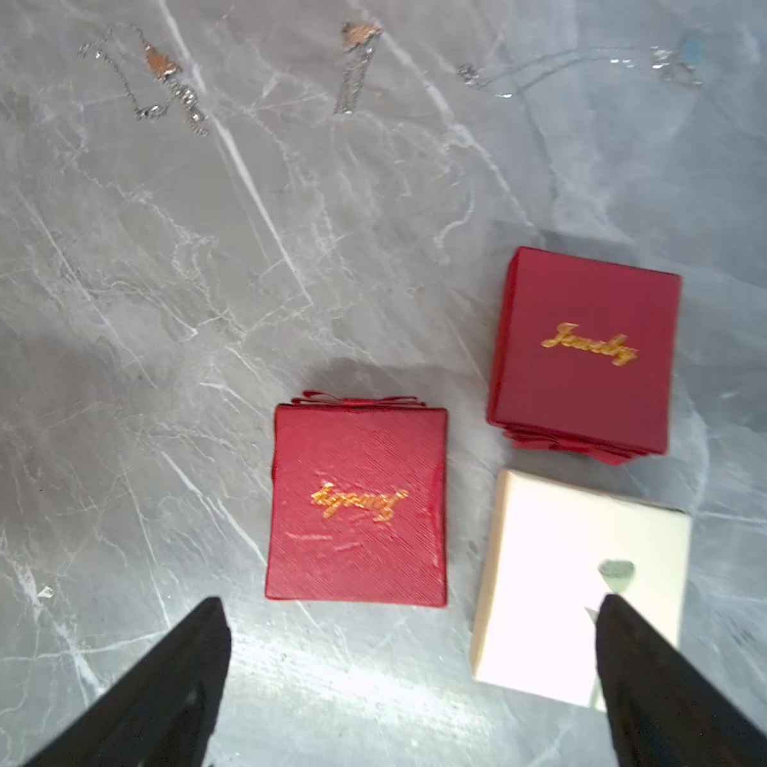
Relative to my fingers, the cream box seen at (574, 585) is on my right.
Looking through the camera, the red box seen at (358, 504) is about 204 millimetres away.
Counting only the direction the gripper points, the cream box seen at (574, 585) is ahead of the jaw tips by 73 millimetres.
Compared with the jaws, the red box seen at (358, 504) is off to the left.
